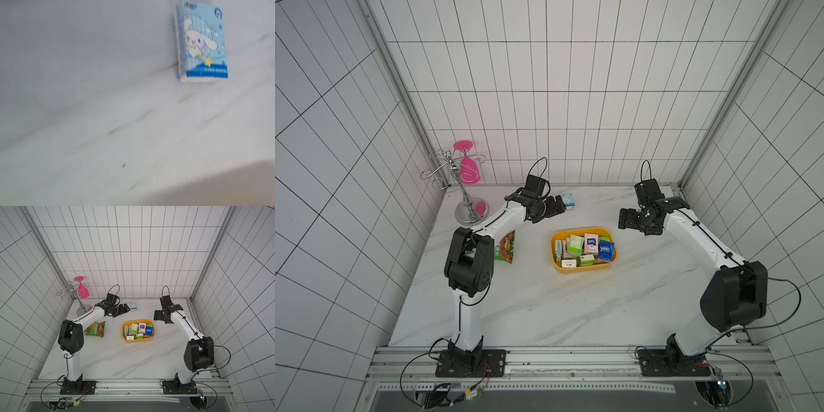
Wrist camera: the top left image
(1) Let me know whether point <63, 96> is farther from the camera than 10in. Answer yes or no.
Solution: no
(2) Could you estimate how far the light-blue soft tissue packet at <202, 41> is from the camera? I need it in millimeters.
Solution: about 196mm
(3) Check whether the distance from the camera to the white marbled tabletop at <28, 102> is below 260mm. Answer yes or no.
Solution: yes
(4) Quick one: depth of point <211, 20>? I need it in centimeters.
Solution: about 20.0cm
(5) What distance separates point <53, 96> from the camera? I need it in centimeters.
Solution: about 18.5cm
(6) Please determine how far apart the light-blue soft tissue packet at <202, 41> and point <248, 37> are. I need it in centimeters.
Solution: about 10.1cm
